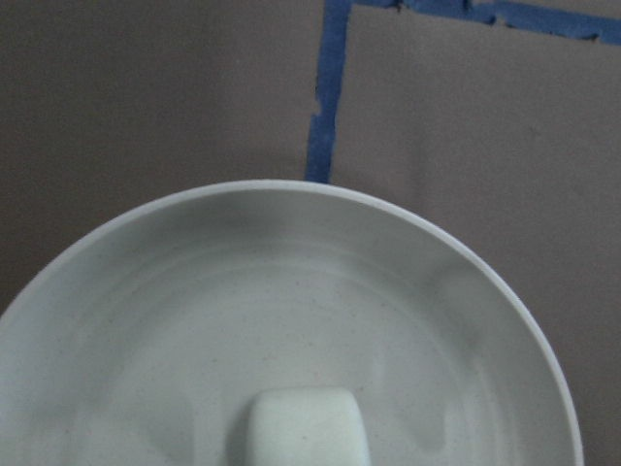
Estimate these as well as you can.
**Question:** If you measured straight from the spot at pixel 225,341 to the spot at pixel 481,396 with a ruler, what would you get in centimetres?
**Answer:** ~9.4 cm.

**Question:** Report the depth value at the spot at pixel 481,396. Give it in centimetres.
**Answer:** ~16.3 cm.

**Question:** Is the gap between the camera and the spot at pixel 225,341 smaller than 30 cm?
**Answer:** Yes.

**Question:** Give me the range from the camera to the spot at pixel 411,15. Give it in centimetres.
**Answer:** ~16.7 cm.

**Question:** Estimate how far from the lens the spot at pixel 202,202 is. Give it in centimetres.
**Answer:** ~13.9 cm.

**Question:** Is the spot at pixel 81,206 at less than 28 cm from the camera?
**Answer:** Yes.

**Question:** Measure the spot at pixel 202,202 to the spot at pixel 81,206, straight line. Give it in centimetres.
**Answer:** ~5.3 cm.

